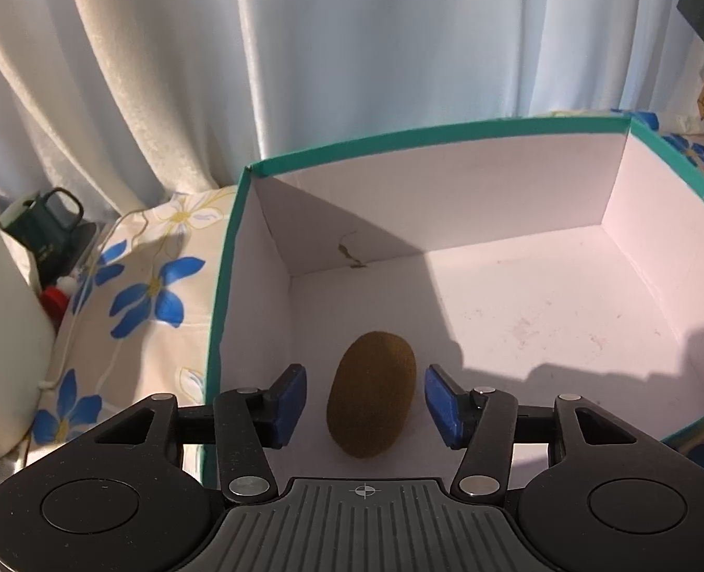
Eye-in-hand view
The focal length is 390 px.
How far is the kiwi near (372, 393) from where the picture was taken?
[A] 19.8 centimetres
[B] 81.7 centimetres
[C] 40.2 centimetres
[D] 166.1 centimetres
A

Which would the camera see as farther away: point (619, 157) or the box near (227, 268)?
[A] the box near (227, 268)
[B] point (619, 157)
B

Say the depth of point (294, 120).
[A] 37.4 centimetres
[B] 23.3 centimetres
[C] 60.0 centimetres
[D] 96.4 centimetres
A

what's the gap in depth from point (244, 173) to point (297, 307)
[A] 1.4 centimetres
[B] 3.0 centimetres
[C] 0.7 centimetres
[D] 6.4 centimetres
D

Guess how far point (334, 416) is from the lens.
[A] 19.9 centimetres
[B] 33.2 centimetres
[C] 11.9 centimetres
A

In this picture, how far from the camera is point (609, 219)?
[A] 13.5 centimetres
[B] 58.4 centimetres
[C] 28.1 centimetres
[D] 6.5 centimetres
C

In this picture, how far from the camera is point (166, 136)?
[A] 70.1 centimetres
[B] 34.5 centimetres
[C] 8.4 centimetres
[D] 17.0 centimetres
B

